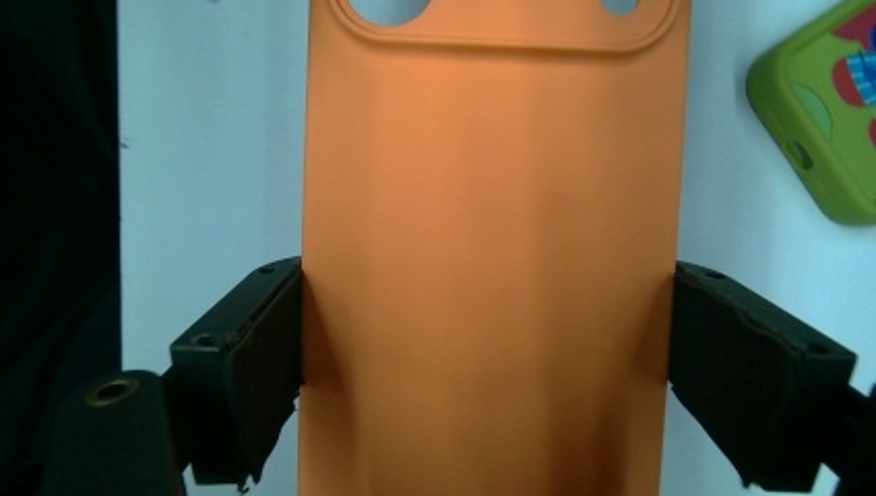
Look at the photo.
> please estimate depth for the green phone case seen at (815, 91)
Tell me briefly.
16.0cm.
